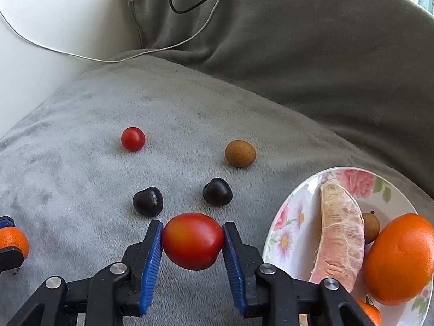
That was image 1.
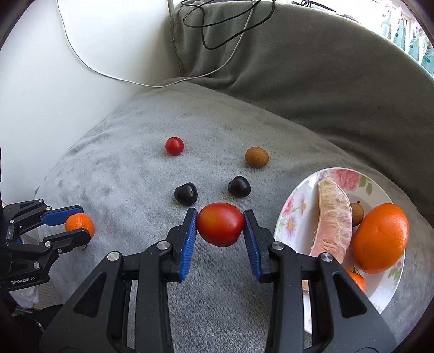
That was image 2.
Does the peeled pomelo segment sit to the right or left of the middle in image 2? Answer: Right
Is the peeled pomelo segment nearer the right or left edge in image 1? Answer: Right
